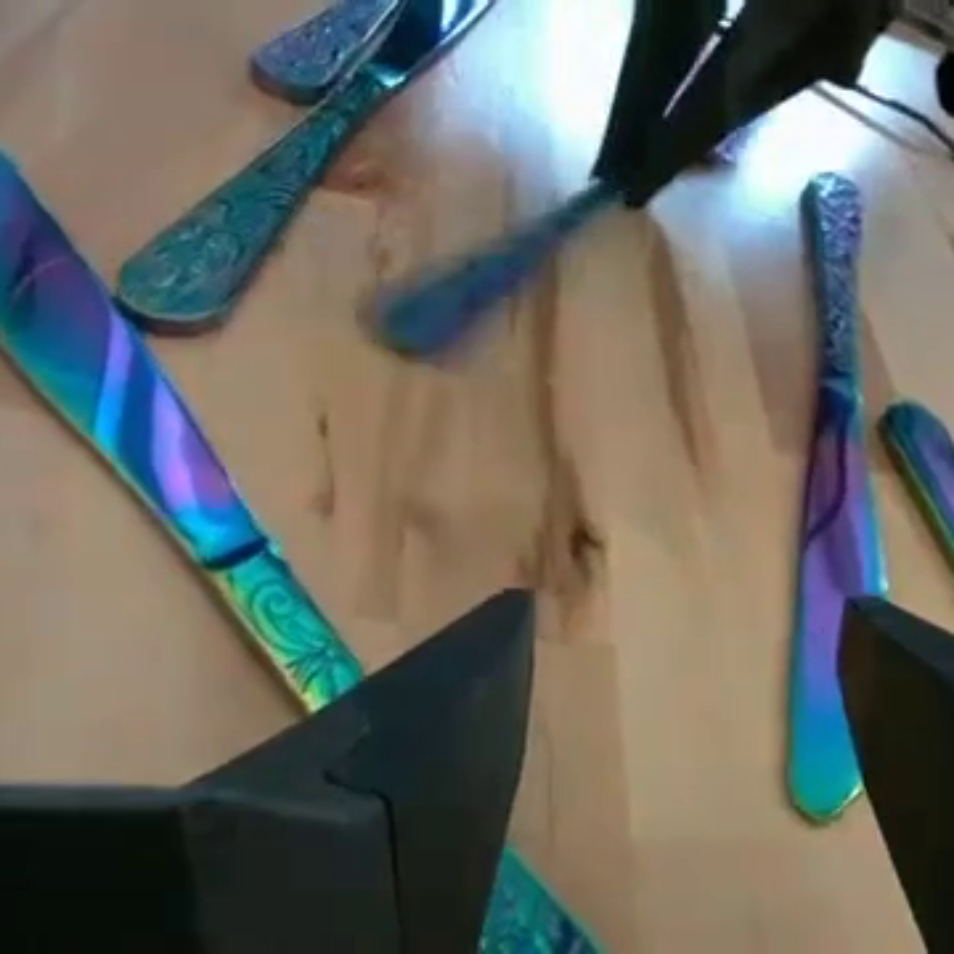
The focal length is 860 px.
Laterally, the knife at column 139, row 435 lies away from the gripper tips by 9 centimetres to the left.
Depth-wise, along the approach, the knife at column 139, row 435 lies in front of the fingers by 4 centimetres.
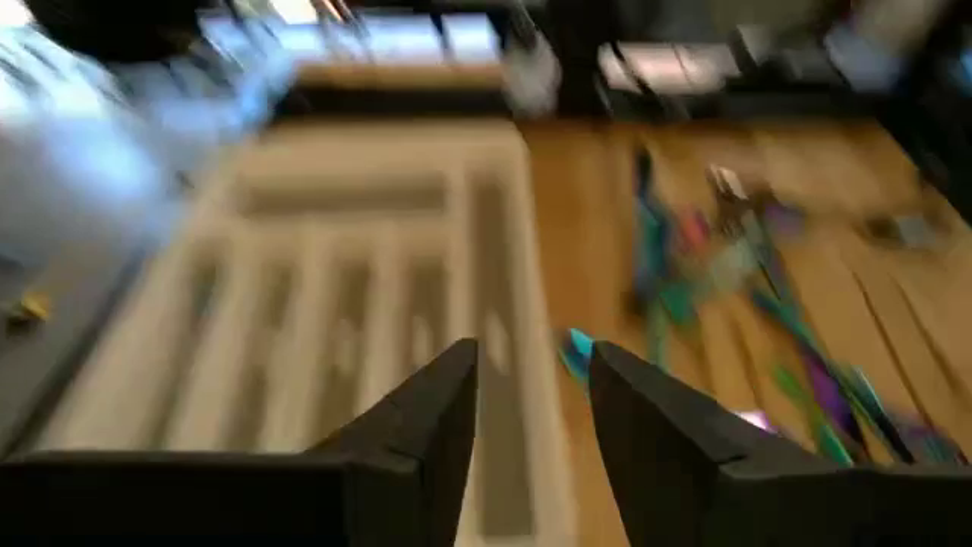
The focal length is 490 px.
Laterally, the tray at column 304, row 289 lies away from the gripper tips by 17 centimetres to the left.
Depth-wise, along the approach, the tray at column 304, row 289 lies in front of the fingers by 28 centimetres.
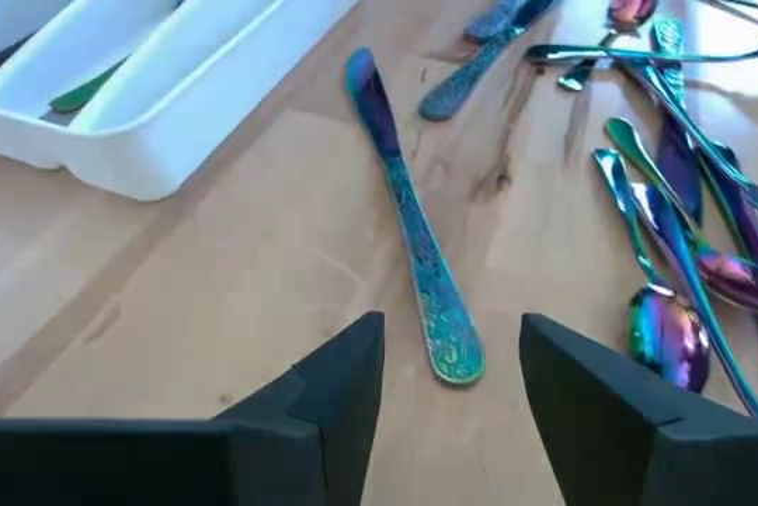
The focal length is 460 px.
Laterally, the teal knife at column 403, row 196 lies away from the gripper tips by 1 centimetre to the left.
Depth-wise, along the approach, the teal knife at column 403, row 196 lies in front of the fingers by 11 centimetres.
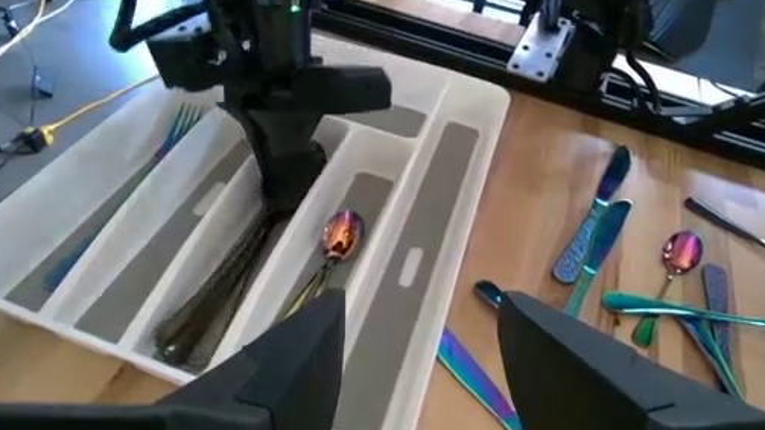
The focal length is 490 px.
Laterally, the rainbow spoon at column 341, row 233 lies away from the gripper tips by 4 centimetres to the left.
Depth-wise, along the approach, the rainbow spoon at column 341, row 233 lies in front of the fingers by 26 centimetres.
